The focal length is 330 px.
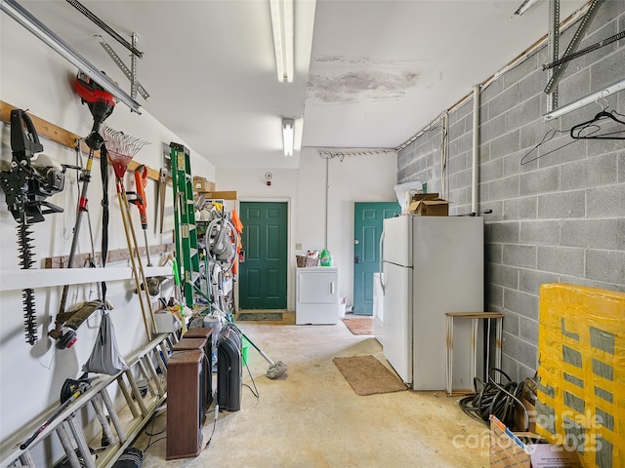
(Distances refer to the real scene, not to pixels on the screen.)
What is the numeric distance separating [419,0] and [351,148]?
3779 mm

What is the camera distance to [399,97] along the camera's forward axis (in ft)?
11.5

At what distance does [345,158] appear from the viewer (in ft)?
19.0

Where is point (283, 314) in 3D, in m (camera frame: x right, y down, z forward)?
(-0.50, 1.40, 5.70)

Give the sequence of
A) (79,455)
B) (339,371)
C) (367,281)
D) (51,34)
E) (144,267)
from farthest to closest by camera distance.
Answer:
(367,281)
(339,371)
(144,267)
(79,455)
(51,34)

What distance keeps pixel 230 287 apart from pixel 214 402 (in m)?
2.44

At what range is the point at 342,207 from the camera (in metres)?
5.81

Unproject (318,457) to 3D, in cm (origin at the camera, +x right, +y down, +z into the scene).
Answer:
(4, 144, 211)

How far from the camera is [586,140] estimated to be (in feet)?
6.71

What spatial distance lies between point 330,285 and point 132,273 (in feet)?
10.7

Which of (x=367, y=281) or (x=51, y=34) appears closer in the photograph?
(x=51, y=34)

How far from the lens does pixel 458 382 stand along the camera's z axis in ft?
9.86

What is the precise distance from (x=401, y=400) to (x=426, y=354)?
0.46 metres

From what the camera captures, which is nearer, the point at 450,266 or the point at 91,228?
the point at 91,228

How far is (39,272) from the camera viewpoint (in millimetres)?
1519

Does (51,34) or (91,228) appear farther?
(91,228)

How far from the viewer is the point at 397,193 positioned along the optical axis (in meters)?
5.44

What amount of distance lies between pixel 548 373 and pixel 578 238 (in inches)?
34.2

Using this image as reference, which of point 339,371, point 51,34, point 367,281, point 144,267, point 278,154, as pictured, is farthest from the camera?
point 367,281

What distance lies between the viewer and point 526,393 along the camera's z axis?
2.38 meters

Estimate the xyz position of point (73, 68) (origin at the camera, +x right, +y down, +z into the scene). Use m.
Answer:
(-1.44, -1.00, 1.98)

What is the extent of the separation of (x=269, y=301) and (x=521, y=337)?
415 centimetres

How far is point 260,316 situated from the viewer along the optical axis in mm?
5562
